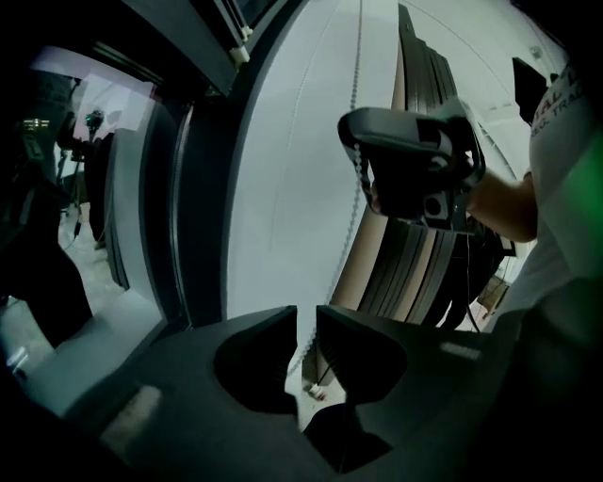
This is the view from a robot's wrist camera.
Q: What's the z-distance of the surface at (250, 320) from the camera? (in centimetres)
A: Around 7 centimetres.
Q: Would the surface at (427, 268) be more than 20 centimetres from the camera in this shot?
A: yes
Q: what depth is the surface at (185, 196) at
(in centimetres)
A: About 23 centimetres from the camera.
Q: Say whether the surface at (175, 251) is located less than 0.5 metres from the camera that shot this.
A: yes
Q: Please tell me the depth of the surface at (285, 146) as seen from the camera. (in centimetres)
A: Looks like 22 centimetres.
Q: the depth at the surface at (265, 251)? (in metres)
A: 0.28 metres, roughly.
